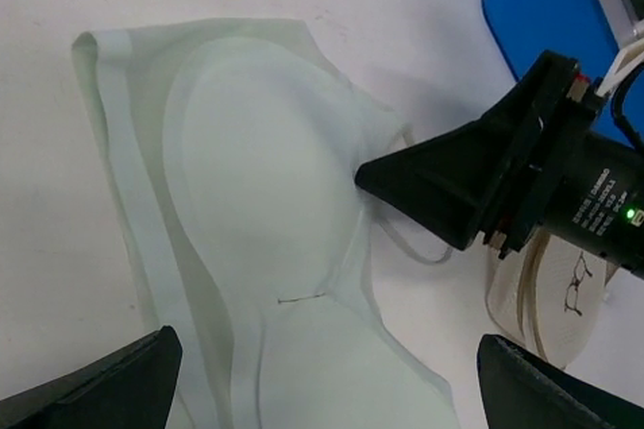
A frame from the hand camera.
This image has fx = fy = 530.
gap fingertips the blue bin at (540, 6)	0.388 m
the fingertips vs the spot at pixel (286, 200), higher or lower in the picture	lower
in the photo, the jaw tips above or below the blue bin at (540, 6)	below
